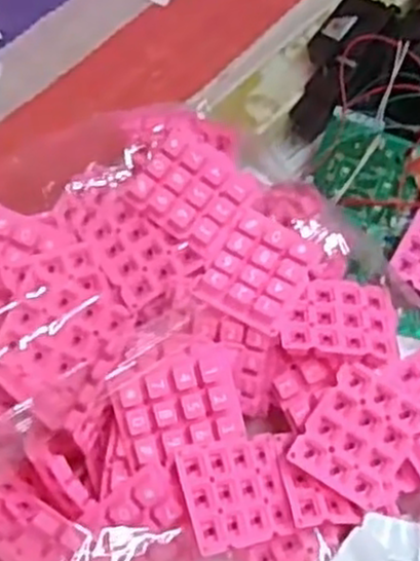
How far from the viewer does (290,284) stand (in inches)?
15.41

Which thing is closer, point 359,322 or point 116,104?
point 359,322

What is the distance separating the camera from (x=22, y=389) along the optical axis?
0.389 meters

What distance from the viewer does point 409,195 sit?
1.604 ft

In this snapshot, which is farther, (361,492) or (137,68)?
(137,68)

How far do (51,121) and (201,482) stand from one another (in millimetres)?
285

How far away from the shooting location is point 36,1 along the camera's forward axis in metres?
0.600

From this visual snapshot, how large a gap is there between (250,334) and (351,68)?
8.58 inches

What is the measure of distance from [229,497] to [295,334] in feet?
0.279

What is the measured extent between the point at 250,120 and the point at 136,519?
0.273 m

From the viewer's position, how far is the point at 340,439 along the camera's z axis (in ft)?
1.244

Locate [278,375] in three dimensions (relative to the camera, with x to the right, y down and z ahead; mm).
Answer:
(36, 49, 397)

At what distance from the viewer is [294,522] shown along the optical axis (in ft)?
1.211

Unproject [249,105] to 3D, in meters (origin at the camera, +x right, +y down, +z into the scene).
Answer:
(0.027, -0.117, 0.525)

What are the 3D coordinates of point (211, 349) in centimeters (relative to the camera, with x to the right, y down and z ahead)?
(0.1, 3.5, 38.8)

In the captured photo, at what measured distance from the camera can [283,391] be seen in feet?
1.298

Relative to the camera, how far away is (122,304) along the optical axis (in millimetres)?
406

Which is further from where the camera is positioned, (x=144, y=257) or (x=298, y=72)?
(x=298, y=72)

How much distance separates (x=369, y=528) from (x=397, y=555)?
0.018 metres

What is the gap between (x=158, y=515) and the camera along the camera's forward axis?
1.177ft

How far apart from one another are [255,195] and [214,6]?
8.90 inches
